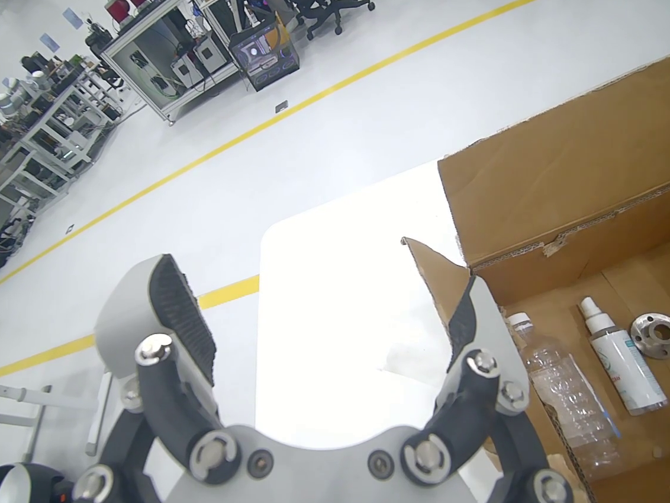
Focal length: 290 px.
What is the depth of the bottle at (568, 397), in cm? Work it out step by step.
Physical size ≈ 19.6 cm
Opposite edges: (519, 312), (613, 474)
Apparent size = √((613 − 519)² + (474 − 312)²) = 187 px
Depth = focal length × physical size ÷ apparent size = 290 × 19.6 ÷ 187 = 30.4 cm
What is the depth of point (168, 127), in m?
3.147
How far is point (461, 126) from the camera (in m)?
1.423
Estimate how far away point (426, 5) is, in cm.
215.6
